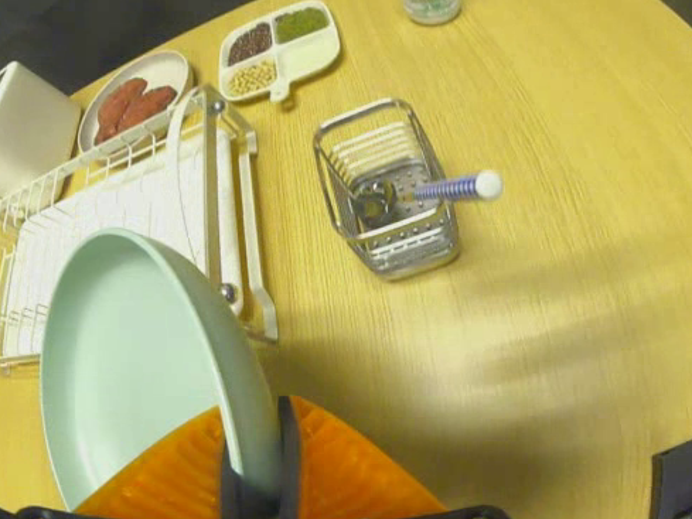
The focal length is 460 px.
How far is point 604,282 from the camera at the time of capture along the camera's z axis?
28.6 centimetres

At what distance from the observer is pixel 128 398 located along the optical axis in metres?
0.204

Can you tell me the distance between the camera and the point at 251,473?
0.325ft

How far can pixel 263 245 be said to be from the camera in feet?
1.293

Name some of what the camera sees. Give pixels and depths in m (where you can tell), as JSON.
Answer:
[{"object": "spoon", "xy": [440, 188]}, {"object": "plate", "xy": [135, 358], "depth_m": 0.201}, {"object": "dish rack", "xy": [87, 239]}, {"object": "wire basket", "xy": [384, 188]}, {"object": "table", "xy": [623, 260], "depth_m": 0.287}]

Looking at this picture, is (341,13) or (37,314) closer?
(37,314)

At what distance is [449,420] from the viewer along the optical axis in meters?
0.284

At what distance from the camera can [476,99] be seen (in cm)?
38.2

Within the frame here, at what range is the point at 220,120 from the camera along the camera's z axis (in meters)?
0.426

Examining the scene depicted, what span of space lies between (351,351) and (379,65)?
0.321 metres

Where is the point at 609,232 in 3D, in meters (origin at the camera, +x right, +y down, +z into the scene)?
(0.193, -0.017, 0.298)

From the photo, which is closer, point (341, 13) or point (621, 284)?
point (621, 284)

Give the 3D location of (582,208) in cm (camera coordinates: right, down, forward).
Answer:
(17.8, -3.9, 31.3)

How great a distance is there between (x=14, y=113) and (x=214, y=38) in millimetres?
309

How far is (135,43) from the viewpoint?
2.206 ft

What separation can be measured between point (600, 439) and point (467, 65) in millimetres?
377

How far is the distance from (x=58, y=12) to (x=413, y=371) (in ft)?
2.625

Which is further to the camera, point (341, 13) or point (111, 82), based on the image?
point (111, 82)
